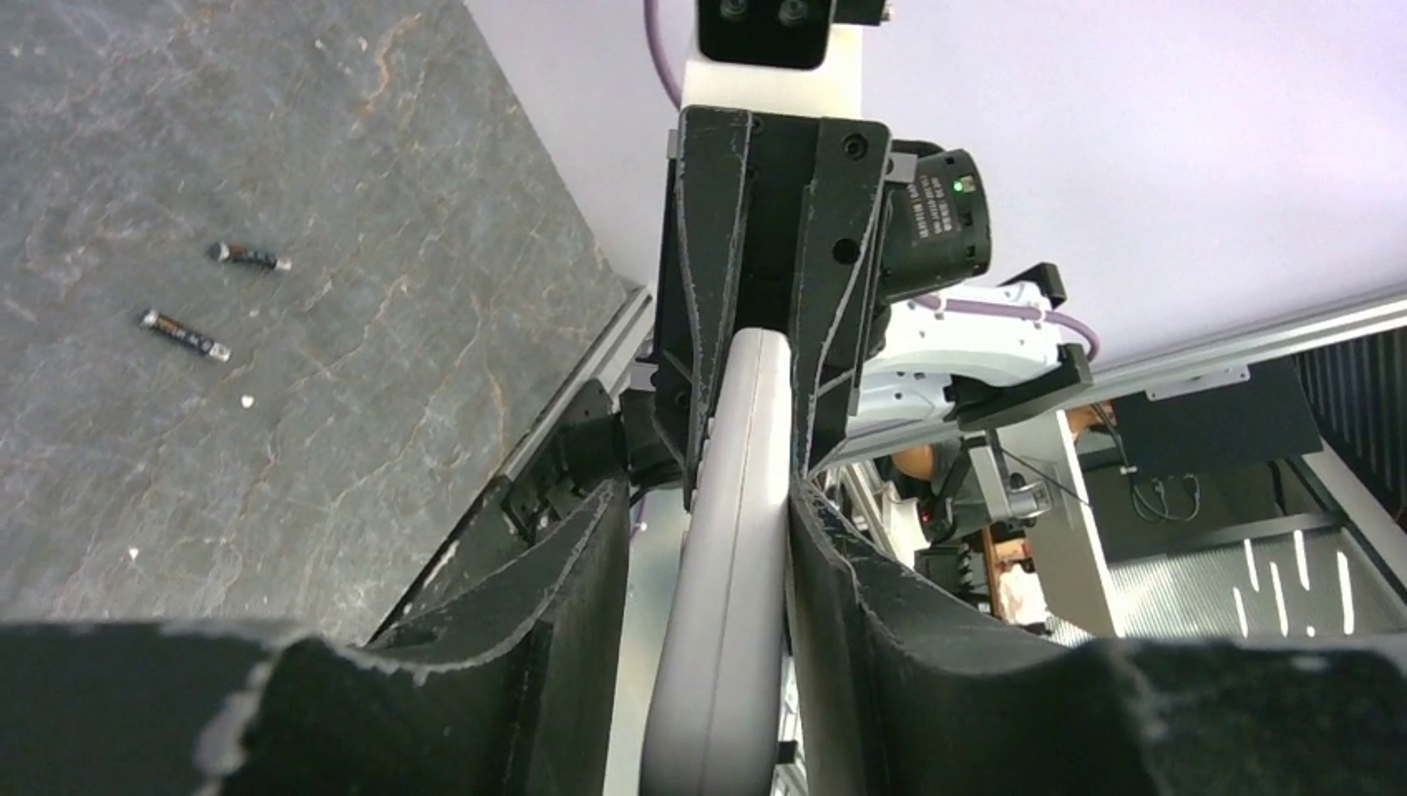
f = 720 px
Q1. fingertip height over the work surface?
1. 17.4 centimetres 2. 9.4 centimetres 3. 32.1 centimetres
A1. 3

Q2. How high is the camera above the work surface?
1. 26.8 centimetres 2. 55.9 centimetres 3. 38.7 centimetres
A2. 3

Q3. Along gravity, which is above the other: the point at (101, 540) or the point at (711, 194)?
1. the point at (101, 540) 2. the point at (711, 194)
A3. 2

